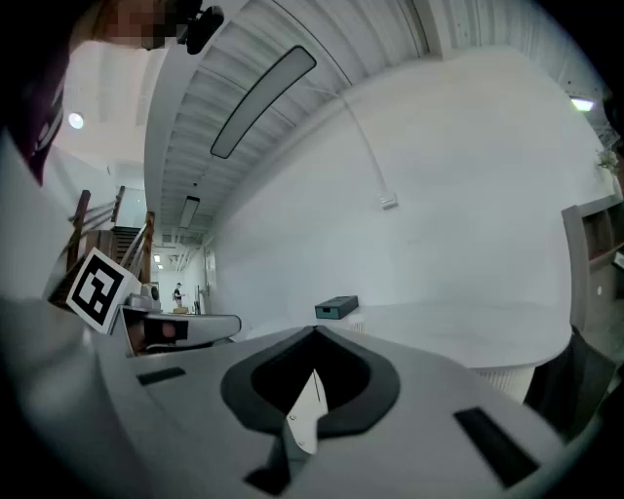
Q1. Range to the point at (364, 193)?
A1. Around 0.859 m

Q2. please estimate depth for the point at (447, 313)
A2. Around 0.432 m

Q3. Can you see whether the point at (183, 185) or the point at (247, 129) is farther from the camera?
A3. The point at (183, 185)

